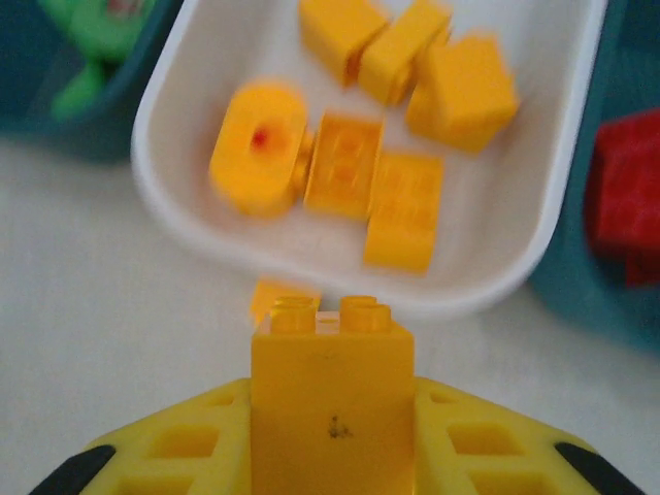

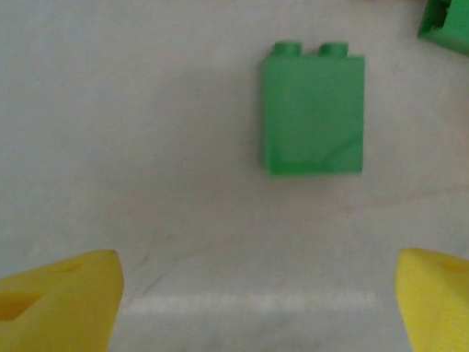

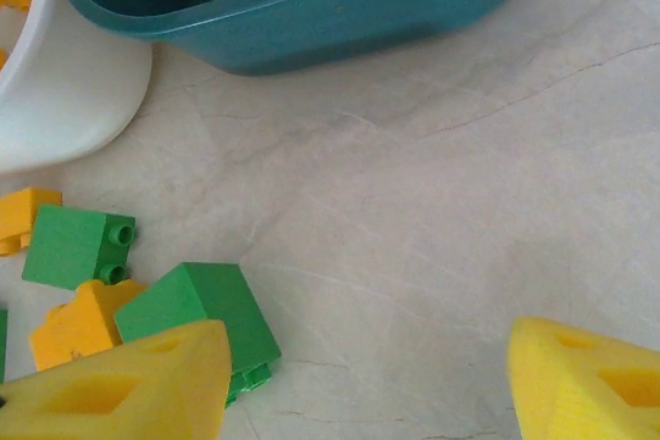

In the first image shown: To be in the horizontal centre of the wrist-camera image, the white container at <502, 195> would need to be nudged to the left.
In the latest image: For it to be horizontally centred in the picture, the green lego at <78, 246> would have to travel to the right.
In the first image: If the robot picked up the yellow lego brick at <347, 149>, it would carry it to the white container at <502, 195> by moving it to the right in the frame.
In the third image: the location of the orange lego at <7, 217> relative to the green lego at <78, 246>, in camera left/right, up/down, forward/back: 4.0 cm left, 1.0 cm up and 1.6 cm forward
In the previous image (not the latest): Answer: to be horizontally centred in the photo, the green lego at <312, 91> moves left.
